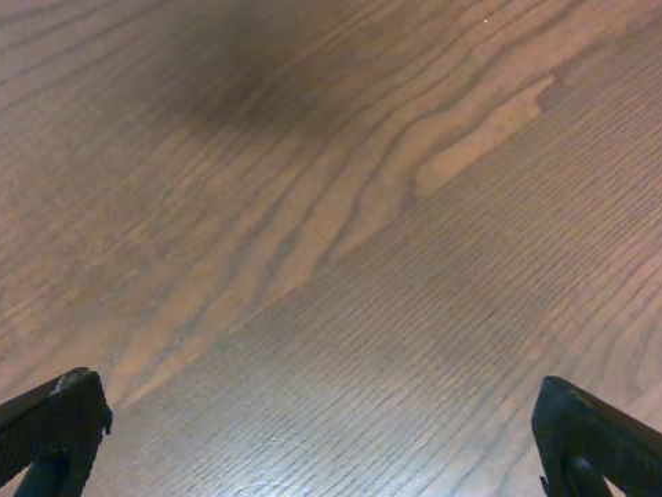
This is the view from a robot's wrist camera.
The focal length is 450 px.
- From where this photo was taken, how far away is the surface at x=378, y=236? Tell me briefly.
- Roughly 28.4 centimetres.
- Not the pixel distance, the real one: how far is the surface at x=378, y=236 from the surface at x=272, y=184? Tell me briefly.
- Approximately 7.5 centimetres.
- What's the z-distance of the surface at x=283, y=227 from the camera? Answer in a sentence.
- I'd estimate 28.0 centimetres.
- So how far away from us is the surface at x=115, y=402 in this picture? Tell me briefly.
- 26.3 centimetres or so.
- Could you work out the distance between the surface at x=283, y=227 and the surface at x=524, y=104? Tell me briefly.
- Estimated: 17.8 centimetres.
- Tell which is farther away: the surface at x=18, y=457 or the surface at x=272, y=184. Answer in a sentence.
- The farther one is the surface at x=272, y=184.
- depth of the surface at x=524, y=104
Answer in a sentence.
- I'd estimate 29.8 centimetres.
